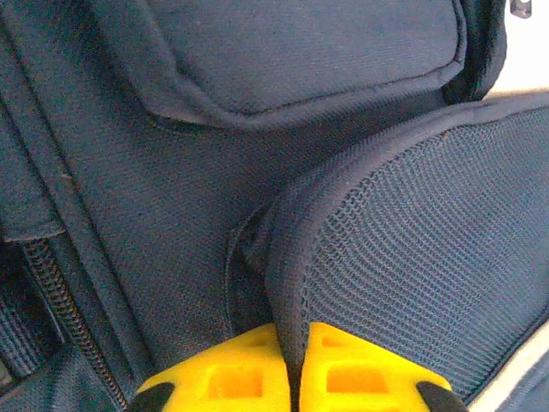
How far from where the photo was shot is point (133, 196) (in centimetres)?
8.4

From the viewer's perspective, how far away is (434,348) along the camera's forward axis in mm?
115

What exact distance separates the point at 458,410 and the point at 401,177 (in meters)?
0.056

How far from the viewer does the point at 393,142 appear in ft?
0.302

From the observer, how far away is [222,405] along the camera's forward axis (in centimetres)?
5.8

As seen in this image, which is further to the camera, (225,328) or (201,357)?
(225,328)

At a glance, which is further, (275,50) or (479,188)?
(479,188)

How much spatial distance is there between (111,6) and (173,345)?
0.258ft

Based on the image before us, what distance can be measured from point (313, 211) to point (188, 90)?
3.6 centimetres

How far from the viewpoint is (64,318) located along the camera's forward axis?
9.2cm

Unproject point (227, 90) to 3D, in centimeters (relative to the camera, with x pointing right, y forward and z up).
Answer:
(-1.0, 7.8, 2.5)

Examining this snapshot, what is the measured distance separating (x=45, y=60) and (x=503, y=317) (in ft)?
0.549

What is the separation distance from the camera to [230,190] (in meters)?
0.095

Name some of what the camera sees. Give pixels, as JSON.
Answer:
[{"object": "mesh side pocket", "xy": [432, 263]}]

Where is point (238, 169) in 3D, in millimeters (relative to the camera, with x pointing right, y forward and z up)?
(-9, 95, 10)

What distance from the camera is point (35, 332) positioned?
0.324 feet

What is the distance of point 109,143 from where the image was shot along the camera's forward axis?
0.081 metres

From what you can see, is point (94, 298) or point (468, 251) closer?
point (94, 298)
